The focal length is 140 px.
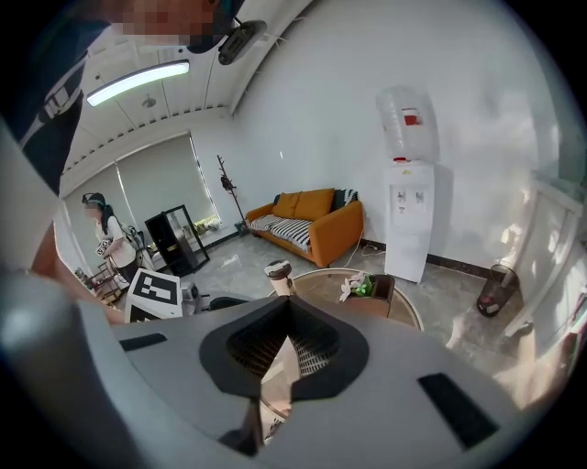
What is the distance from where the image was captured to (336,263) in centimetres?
135.5

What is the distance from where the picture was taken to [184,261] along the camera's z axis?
1895 mm

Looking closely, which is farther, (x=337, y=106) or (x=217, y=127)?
(x=217, y=127)

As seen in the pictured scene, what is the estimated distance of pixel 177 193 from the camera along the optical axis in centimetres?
238.8

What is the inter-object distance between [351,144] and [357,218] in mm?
712

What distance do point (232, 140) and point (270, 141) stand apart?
1.335m

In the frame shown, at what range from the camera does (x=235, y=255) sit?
219.5 centimetres

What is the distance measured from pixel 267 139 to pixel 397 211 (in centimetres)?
215.6

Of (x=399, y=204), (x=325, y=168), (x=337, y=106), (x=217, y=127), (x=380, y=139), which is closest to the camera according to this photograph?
(x=399, y=204)

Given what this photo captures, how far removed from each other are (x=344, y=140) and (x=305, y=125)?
551 millimetres

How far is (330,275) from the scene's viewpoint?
0.646 meters

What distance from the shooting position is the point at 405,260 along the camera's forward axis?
82.2 centimetres

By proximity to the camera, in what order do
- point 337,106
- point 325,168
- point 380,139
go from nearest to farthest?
point 380,139 < point 337,106 < point 325,168

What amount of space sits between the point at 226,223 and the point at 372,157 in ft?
9.819

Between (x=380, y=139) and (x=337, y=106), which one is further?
(x=337, y=106)

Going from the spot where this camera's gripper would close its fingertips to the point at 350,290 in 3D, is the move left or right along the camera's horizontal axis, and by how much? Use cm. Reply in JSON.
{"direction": "right", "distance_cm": 19.1}

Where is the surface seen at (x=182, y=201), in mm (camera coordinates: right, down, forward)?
(-2333, -606, 2471)

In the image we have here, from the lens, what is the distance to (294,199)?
1.822m

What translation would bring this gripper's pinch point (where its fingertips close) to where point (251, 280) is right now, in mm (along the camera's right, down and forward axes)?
(-448, 526, 1394)

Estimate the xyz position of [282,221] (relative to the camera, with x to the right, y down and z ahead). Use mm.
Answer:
(-127, -123, 1846)

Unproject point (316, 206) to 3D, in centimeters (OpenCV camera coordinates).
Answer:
(27.8, -26.2, 148.7)

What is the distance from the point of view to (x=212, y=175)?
264.7 cm

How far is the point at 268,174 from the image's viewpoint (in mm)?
2437

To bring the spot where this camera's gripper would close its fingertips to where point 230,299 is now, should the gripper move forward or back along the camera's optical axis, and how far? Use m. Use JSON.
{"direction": "forward", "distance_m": 0.100}

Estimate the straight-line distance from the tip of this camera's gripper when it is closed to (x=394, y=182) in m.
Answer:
0.947

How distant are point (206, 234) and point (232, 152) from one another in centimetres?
190.1

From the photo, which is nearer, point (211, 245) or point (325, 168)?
point (325, 168)
